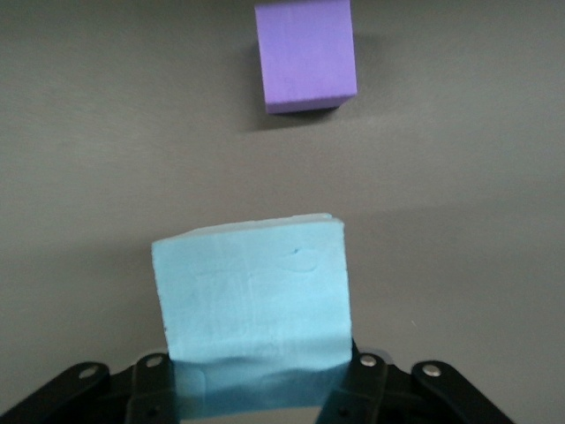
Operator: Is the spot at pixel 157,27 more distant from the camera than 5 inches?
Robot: Yep
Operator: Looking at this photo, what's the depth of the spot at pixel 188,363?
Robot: Roughly 4.7 inches.
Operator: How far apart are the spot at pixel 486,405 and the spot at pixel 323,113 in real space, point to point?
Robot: Around 9.4 inches, point to point.
